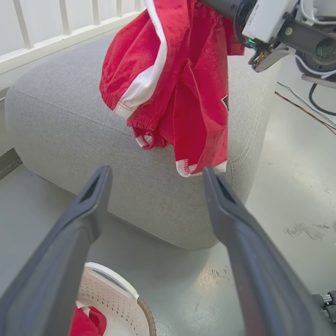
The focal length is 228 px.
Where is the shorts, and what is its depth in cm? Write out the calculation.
Position in the image: (187, 84)
Opposite edges: (101, 74), (228, 94)
Span in pixels = √((228 − 101)² + (94 − 74)²) = 129 px
Actual span ≈ 14.2 cm
Depth = focal length × actual span ÷ span in pixels = 228 × 14.2 ÷ 129 = 25.1 cm
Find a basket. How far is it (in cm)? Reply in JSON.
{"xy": [117, 298], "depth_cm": 41.2}
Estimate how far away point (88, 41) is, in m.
0.99
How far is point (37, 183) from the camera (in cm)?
68.5
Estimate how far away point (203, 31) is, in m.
0.24
